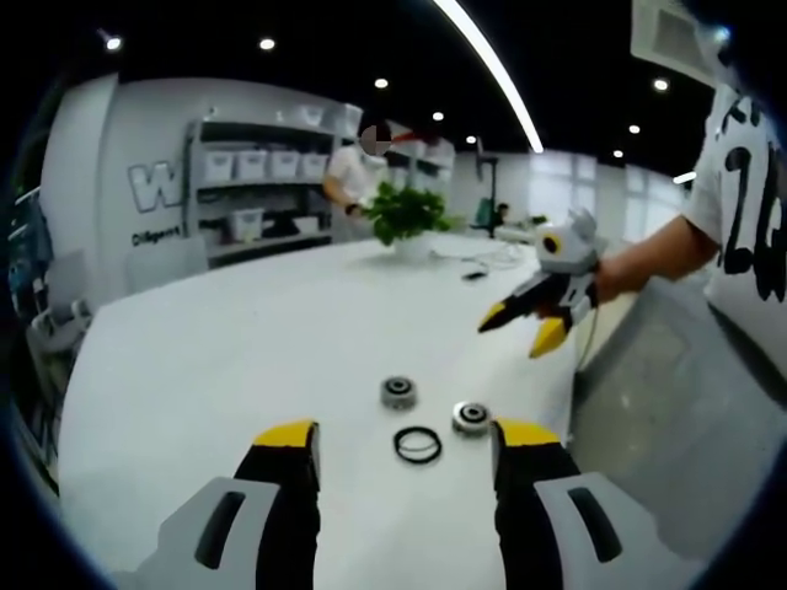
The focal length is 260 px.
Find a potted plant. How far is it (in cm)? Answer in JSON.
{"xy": [406, 214], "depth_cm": 89.9}
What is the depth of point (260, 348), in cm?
38.4
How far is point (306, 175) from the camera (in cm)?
217.6
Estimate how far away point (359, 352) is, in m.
0.395
